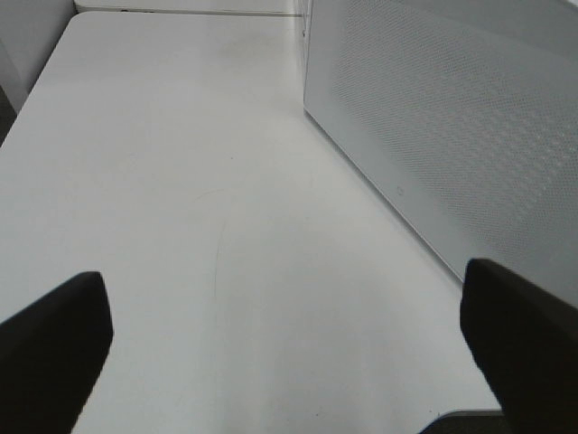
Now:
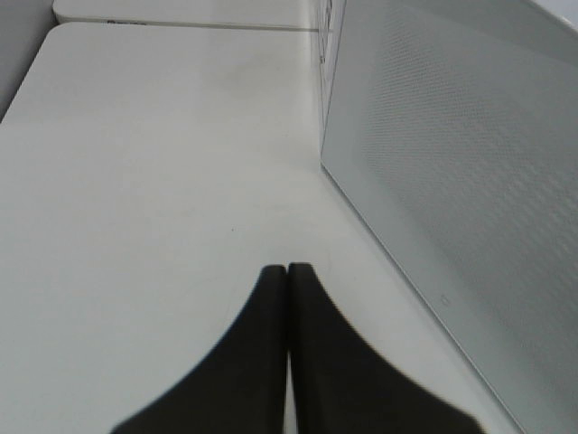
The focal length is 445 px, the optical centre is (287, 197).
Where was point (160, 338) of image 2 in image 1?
[173, 232]
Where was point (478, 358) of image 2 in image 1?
[428, 237]
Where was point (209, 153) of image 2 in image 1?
[209, 105]
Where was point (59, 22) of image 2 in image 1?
[79, 11]
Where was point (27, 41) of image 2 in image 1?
[54, 24]
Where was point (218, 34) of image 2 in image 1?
[215, 19]
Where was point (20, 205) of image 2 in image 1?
[54, 143]
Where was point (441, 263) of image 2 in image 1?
[395, 160]
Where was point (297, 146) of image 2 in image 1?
[284, 99]
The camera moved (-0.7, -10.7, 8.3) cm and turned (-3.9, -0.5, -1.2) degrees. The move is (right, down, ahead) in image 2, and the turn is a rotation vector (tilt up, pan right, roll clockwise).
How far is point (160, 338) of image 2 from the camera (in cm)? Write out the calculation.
Match in image 1: (173, 232)
Lens distortion: small
With the camera's turn undone = (173, 232) rotated by (3.9, 0.5, 1.2) degrees = (177, 199)
Shift in y = 199 - 338 = -139 px
Pixels from centre = 199 - 197 = 2 px
Depth = (focal length · move down - pixels from centre · move ahead) / shift = (445 · (-10.7) - 2 · 8.3) / (-139) = (-4761.5 - 16.6) / (-139) = -4778.1 / (-139) = 34.4 cm
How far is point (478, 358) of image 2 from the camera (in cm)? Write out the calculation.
Match in image 1: (428, 237)
Lens distortion: small
With the camera's turn undone = (428, 237) rotated by (3.9, 0.5, 1.2) degrees = (431, 210)
Shift in y = 210 - 358 = -148 px
Pixels from centre = 210 - 197 = 13 px
Depth = (focal length · move down - pixels from centre · move ahead) / shift = (445 · (-10.7) - 13 · 8.3) / (-148) = (-4761.5 - 107.9) / (-148) = -4869.4 / (-148) = 32.9 cm
